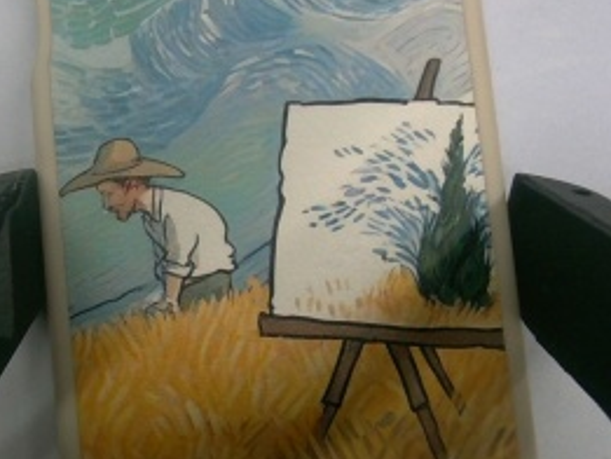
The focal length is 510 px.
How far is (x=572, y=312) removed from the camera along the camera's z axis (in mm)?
84

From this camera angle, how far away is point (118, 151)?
8.4 centimetres

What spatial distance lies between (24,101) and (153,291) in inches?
2.75

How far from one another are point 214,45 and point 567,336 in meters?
0.076

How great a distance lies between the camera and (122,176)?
8.4 centimetres

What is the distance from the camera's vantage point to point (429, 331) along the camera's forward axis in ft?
0.280

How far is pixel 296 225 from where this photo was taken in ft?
0.280

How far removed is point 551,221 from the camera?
87mm

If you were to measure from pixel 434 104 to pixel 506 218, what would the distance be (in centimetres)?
2.4

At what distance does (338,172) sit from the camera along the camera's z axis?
89 millimetres

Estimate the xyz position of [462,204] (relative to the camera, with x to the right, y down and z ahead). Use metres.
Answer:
(0.026, -0.004, 0.090)

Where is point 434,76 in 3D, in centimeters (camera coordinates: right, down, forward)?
(2.3, -2.8, 9.5)

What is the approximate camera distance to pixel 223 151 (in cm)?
8.7

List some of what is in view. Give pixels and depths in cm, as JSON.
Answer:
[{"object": "painted phone case", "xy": [268, 240], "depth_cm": 8.4}]

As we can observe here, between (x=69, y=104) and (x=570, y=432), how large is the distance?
130 millimetres
